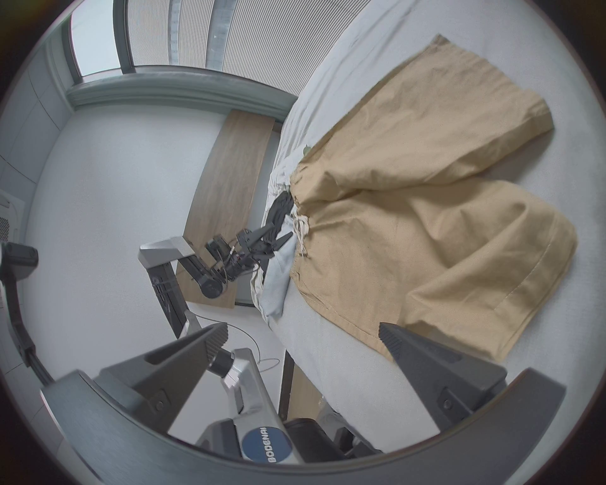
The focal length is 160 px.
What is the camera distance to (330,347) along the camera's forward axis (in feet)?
0.789

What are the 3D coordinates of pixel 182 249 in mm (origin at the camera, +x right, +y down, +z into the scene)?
(-311, 16, 367)

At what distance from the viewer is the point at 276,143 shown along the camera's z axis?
1220 mm

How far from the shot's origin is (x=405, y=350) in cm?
6.2

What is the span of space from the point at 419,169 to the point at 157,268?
1.792 feet

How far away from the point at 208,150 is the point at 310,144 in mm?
1005

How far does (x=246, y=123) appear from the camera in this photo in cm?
110.5

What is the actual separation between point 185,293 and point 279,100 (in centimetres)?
152.2

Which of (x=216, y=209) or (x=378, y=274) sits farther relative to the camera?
(x=216, y=209)

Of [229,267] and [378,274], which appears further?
[229,267]

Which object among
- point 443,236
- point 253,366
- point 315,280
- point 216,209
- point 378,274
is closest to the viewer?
point 443,236

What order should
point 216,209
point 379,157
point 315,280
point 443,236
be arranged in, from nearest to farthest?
1. point 443,236
2. point 379,157
3. point 315,280
4. point 216,209

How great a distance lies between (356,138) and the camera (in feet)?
0.835

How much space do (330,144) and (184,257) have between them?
0.457m

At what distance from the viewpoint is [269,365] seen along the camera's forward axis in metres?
1.067

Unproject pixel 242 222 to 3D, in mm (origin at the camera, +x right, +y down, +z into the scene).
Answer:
(-391, -134, 1020)

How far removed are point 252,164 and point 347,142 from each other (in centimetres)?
99.2

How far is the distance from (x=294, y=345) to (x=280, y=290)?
16.2 cm

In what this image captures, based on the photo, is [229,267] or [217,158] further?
[217,158]

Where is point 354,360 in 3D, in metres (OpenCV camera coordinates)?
(0.072, 0.161, 0.190)

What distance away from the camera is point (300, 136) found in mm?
618

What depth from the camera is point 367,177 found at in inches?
6.69

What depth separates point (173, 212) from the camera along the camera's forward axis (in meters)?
0.931
